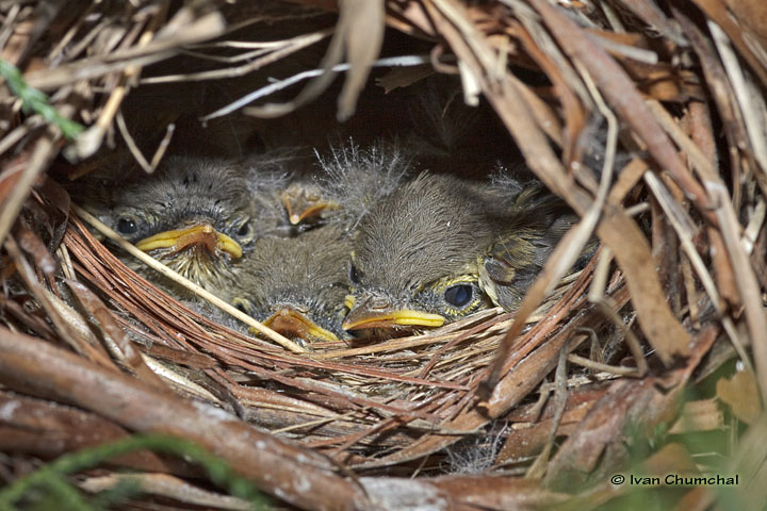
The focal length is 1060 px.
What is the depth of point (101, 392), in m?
0.101
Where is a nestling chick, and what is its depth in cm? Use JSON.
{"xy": [447, 250], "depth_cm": 14.9}
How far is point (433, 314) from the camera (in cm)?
15.0
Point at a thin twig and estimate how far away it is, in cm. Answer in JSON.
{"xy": [186, 281], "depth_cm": 14.9}
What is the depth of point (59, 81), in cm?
10.1
